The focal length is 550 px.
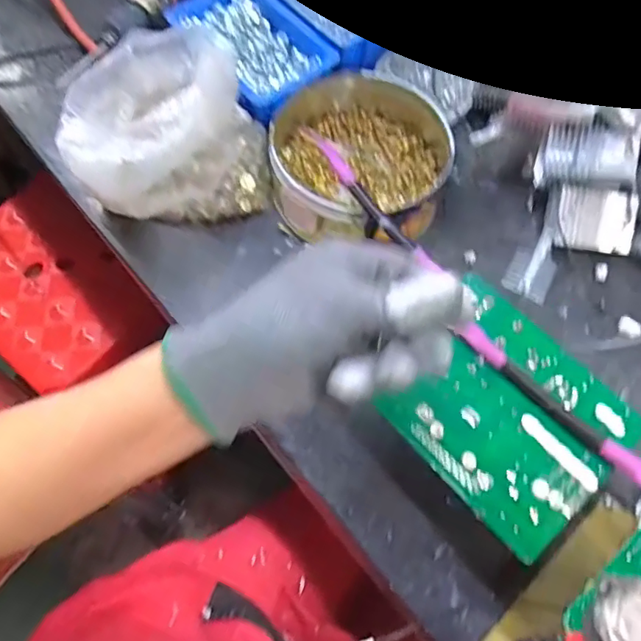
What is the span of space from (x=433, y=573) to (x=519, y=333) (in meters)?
0.173

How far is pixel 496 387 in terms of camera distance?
14.02 inches

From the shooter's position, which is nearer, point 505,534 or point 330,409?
point 505,534

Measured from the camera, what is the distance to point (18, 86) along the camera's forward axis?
21.15 inches

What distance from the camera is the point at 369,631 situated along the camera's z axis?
0.524m

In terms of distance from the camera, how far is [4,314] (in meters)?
0.727

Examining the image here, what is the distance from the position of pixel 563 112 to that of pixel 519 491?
0.307 m

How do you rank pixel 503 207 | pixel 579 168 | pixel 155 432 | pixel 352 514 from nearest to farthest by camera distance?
pixel 155 432 < pixel 352 514 < pixel 579 168 < pixel 503 207

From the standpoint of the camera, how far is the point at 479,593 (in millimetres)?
368

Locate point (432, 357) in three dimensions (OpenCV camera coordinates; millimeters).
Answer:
(51, 17, 252)

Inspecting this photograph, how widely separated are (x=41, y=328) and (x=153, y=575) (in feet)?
1.224

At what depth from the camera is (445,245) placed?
48.5 cm

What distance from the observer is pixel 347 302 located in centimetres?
24.5

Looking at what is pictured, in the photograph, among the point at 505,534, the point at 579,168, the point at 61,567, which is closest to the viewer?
the point at 505,534

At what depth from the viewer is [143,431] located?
0.274 metres

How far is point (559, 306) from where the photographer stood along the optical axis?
0.464m

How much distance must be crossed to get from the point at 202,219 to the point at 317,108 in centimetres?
15.9

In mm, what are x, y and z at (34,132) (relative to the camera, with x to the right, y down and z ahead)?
(-281, -185, 540)

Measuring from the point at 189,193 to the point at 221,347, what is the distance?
0.266 m

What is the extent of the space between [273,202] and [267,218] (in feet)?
0.051

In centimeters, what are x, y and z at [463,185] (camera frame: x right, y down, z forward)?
(13.3, -12.5, 51.7)

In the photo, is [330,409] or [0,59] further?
[0,59]
